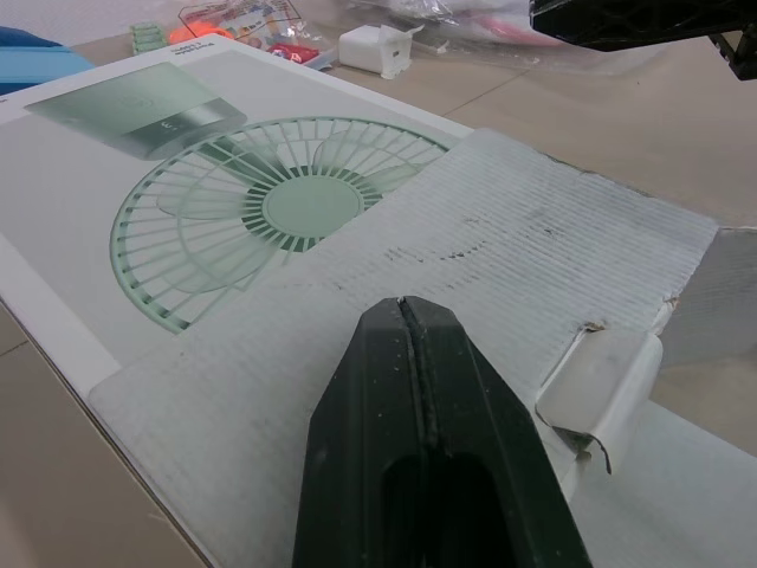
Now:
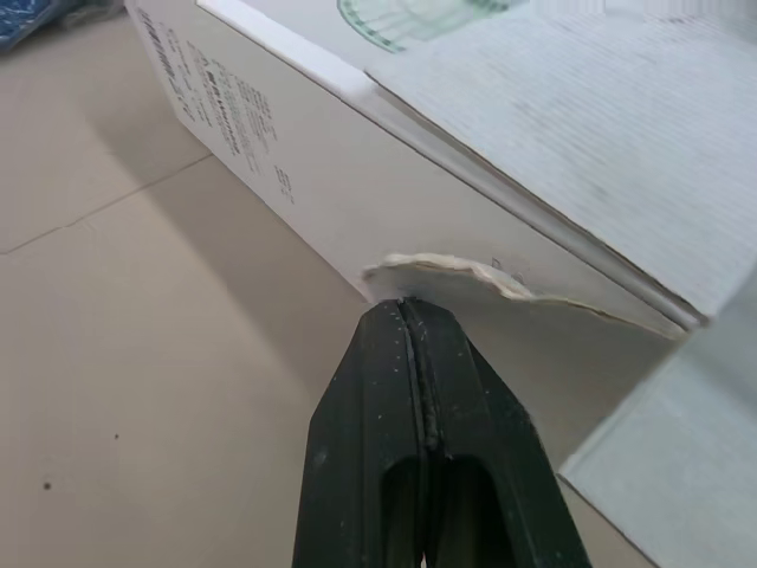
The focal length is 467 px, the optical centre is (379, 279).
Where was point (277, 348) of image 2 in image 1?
out of view
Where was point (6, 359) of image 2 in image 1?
out of view
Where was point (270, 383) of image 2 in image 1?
out of view
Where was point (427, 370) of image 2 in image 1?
on the gripper
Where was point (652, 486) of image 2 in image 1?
out of view
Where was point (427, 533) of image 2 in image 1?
on the gripper
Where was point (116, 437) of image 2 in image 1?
out of view
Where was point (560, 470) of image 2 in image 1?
out of view
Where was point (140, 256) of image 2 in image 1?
out of view
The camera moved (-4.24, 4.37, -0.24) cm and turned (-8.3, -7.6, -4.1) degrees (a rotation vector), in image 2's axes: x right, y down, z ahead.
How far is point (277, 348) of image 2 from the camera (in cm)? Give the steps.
Same point in image 1: out of view, so can't triangulate
Depth ≈ 16.2 cm
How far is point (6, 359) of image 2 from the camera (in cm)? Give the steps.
Same point in image 1: out of view, so can't triangulate
Depth ≈ 16.3 cm
